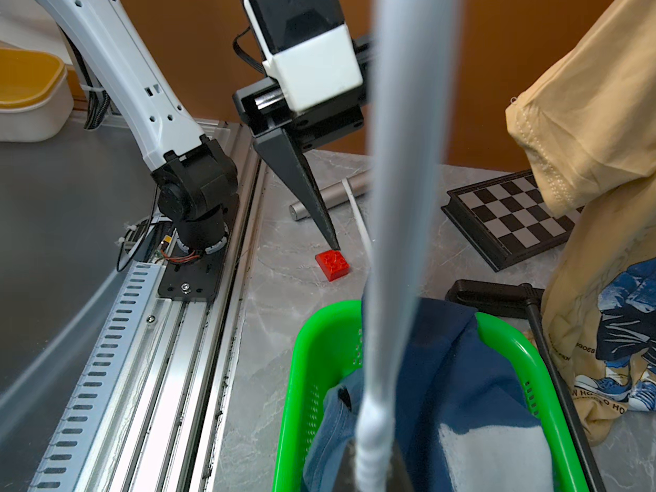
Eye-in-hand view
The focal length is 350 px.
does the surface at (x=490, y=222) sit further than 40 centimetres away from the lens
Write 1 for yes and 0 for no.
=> 1
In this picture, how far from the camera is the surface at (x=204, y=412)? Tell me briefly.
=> Somewhere near 40.3 centimetres.
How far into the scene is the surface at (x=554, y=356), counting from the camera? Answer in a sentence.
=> The surface at (x=554, y=356) sits about 39.3 centimetres away.
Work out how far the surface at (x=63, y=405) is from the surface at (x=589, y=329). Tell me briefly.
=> Somewhere around 58.4 centimetres.
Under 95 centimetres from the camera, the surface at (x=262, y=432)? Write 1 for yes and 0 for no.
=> 1
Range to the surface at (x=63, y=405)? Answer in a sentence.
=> It's roughly 40.2 centimetres from the lens.
